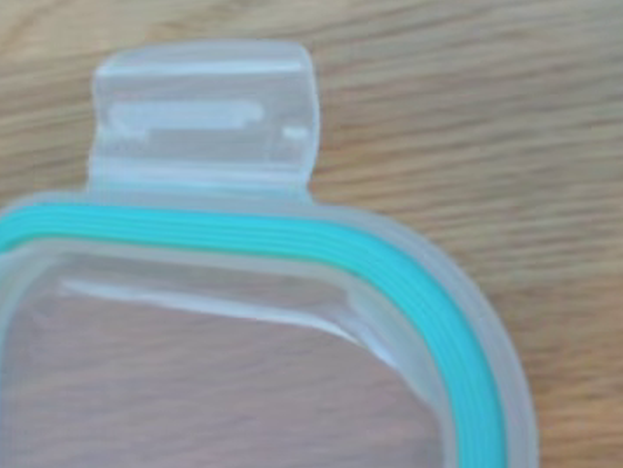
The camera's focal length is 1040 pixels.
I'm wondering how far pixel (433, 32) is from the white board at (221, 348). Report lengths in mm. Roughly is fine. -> not in the image
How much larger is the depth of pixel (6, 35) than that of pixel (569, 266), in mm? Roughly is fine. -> about 33 millimetres
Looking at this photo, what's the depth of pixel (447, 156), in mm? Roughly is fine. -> about 186 millimetres
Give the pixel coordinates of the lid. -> (224, 421)
